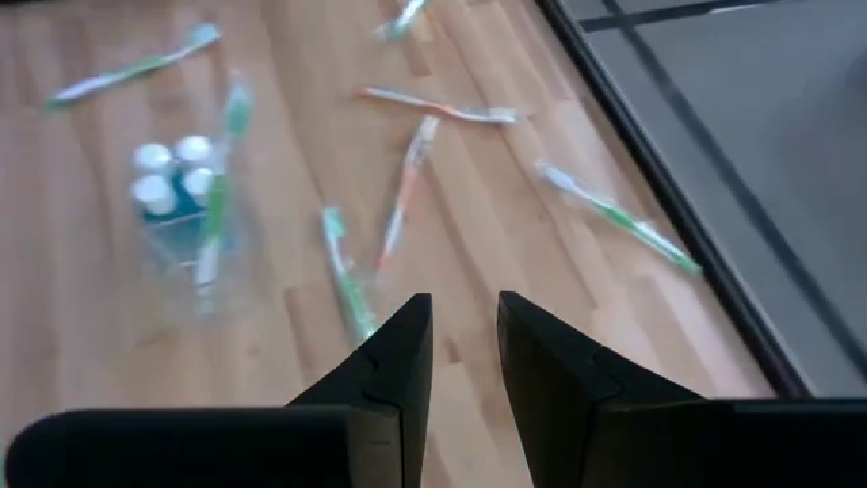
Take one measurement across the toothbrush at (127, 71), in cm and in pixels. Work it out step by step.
Actual span ≈ 18.4 cm
Edges: (50, 108), (217, 30)
Span in the image = √((217 − 50)² + (108 − 30)²) = 184 px
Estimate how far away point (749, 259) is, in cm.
148.2
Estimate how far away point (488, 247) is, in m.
0.44
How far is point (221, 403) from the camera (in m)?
0.35
